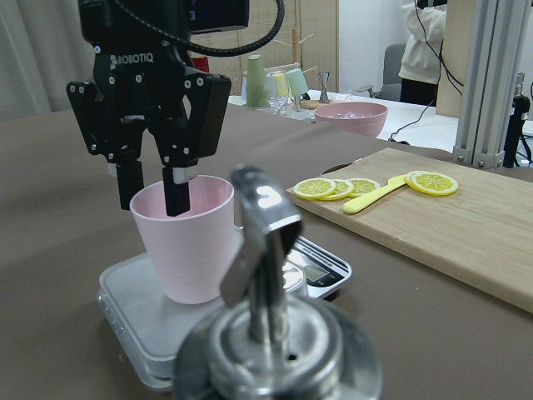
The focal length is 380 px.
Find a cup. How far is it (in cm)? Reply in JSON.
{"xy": [189, 246], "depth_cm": 26.6}
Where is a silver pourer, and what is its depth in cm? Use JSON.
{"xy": [275, 345], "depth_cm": 9.3}
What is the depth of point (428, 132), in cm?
112.2
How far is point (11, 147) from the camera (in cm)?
92.3
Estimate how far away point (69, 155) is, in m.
0.82
